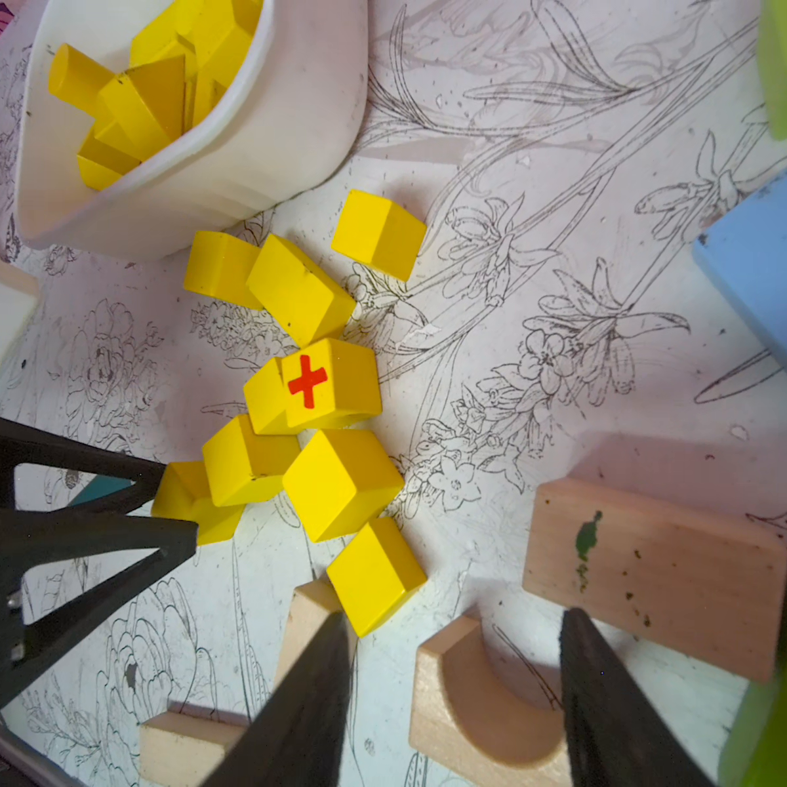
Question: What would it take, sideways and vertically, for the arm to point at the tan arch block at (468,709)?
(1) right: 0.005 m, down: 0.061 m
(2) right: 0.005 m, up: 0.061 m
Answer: 1

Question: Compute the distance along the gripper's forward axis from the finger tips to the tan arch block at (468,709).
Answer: 0.020 m.

